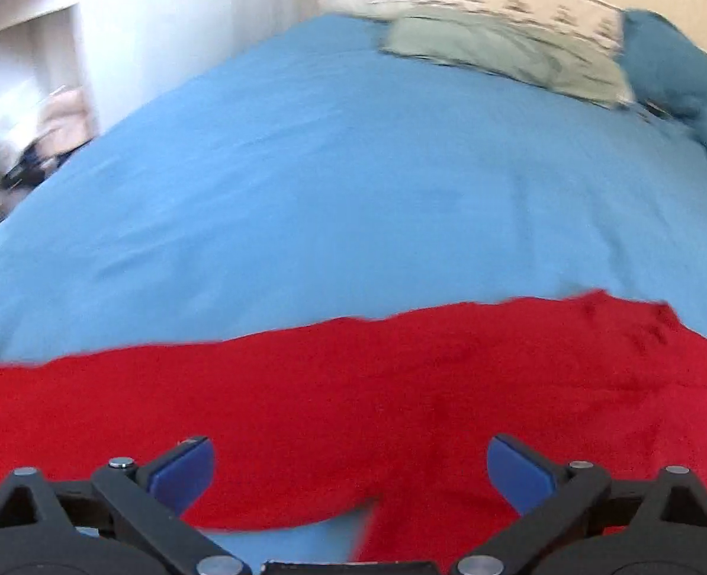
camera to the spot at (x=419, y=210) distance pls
0.445 meters.
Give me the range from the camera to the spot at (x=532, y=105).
0.807 meters.
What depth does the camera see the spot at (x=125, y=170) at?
0.448 meters.
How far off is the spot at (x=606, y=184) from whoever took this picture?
0.571 meters.
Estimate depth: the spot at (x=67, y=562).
0.048 meters.
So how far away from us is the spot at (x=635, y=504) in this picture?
0.075 meters.
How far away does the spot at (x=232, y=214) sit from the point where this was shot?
0.409 meters.
